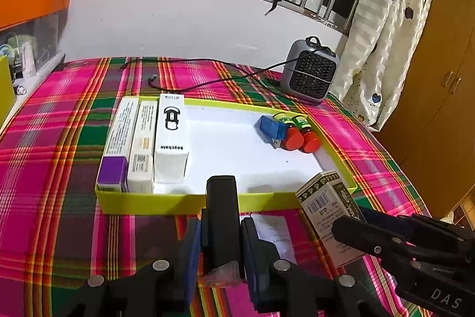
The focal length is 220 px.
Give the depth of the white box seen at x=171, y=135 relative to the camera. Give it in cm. 19.5 cm
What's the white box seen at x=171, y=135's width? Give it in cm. 3.2 cm
